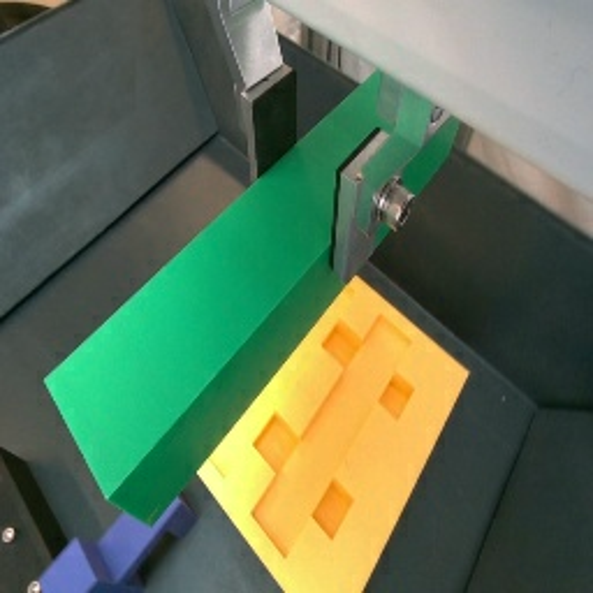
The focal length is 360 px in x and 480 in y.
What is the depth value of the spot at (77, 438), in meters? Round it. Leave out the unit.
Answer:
0.11
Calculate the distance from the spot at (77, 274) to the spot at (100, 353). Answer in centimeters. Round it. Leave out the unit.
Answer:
43
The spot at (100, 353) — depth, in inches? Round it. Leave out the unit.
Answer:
5
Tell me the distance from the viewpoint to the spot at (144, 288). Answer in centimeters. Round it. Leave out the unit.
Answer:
13
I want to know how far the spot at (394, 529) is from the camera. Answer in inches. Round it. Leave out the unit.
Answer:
14
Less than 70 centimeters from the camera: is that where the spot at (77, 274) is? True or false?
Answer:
true
